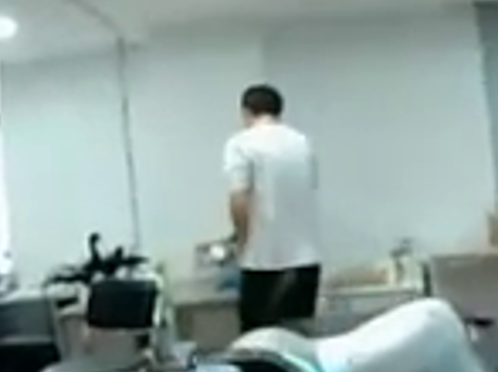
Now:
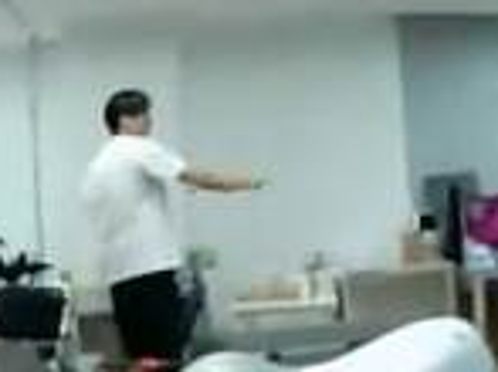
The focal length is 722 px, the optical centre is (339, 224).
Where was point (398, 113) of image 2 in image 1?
[481, 98]
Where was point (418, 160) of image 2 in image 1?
out of view
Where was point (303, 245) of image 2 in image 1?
[390, 231]
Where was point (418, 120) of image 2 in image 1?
out of view
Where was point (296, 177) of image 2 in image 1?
[383, 165]
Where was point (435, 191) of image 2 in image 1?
out of view
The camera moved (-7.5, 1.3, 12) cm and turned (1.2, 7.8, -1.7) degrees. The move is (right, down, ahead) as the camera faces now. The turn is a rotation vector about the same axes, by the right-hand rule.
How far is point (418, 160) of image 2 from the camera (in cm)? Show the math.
In image 1: out of view, so can't triangulate
Depth: about 520.0 cm
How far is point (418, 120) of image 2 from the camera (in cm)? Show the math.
In image 1: out of view, so can't triangulate
Depth: about 519.9 cm
